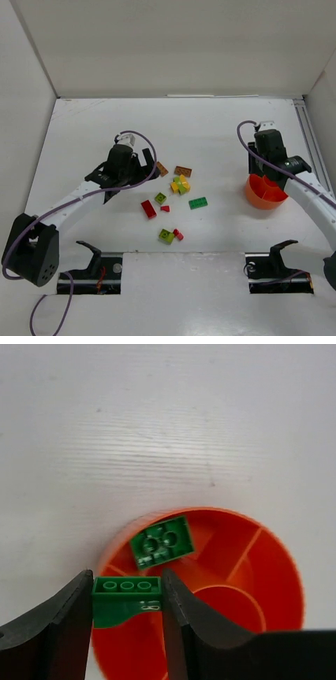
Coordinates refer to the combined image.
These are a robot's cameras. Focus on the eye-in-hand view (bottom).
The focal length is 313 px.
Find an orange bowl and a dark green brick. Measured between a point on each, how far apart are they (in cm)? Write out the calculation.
Orange bowl: at (279, 580), depth ≈ 22.4 cm
Dark green brick: at (125, 595), depth ≈ 13.3 cm
Difference across the image ≈ 10.8 cm
Depth difference = 22.4 - 13.3 = 9.1 cm
Total distance = √(difference across the image² + depth difference²) = √(10.8² + 9.1²) = 14.1 cm
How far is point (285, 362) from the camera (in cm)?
29.1
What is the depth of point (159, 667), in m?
0.217
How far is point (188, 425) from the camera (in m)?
0.285
